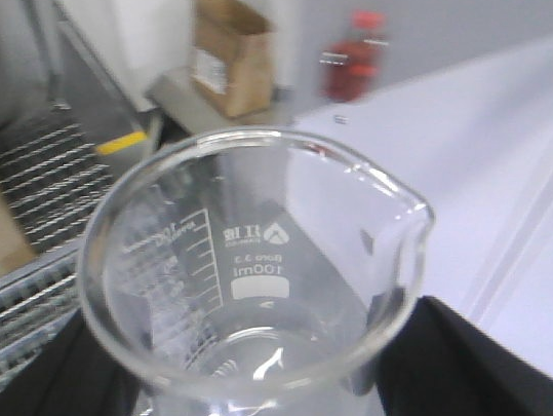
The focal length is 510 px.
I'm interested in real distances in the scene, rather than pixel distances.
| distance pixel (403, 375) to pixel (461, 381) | 11 mm |
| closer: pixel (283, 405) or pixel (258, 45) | Pixel (283, 405) |
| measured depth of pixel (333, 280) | 126 mm |
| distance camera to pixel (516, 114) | 677 mm |
